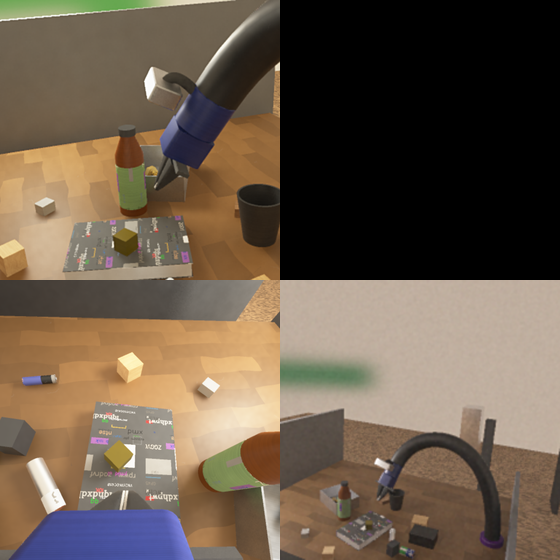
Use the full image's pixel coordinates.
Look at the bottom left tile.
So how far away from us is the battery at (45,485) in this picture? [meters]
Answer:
0.204 meters
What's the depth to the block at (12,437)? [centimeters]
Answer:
20.6 centimeters
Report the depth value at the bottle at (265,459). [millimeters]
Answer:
156 millimeters
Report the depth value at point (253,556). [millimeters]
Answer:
200 millimeters
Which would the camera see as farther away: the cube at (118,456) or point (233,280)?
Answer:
Point (233,280)
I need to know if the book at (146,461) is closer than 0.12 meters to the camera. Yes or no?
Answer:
No
